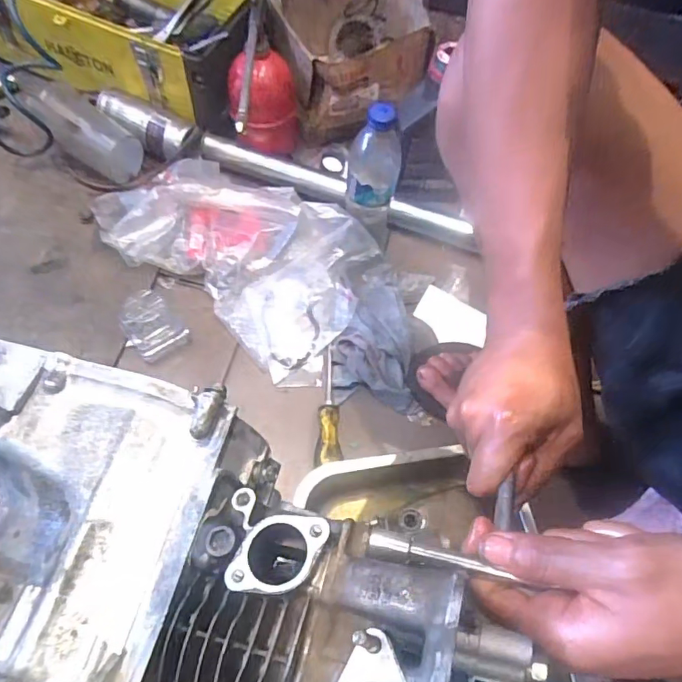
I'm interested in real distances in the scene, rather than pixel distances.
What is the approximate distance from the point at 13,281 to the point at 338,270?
1.540ft

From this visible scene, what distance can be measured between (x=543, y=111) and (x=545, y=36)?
33 mm

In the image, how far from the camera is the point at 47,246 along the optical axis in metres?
0.761

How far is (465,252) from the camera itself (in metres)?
0.823

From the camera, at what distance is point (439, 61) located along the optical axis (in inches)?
28.19

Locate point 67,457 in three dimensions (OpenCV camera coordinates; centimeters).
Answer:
(-14.0, 6.1, 24.8)

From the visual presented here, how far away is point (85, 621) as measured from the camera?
20.9 cm

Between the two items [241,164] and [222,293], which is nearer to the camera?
[222,293]

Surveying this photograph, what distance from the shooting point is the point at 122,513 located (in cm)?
23.7

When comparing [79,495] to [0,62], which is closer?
[79,495]

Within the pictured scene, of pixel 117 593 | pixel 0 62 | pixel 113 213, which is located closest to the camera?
pixel 117 593

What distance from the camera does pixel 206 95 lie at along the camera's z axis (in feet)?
2.719

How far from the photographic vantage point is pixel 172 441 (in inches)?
10.23

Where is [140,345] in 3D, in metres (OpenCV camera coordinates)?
(-0.265, 0.013, 0.668)

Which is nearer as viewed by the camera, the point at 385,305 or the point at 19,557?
the point at 19,557

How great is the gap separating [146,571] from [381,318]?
47.9 centimetres

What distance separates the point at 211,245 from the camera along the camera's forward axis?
72.0cm

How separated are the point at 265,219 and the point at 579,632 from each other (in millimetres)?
624

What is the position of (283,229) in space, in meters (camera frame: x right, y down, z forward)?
(-0.078, -0.139, 0.706)

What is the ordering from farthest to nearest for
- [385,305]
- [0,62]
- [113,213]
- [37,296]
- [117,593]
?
[0,62] > [113,213] > [37,296] > [385,305] > [117,593]

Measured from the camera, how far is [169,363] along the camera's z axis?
26.29 inches

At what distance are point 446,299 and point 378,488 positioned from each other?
0.283 meters

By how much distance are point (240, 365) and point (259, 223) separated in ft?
0.640
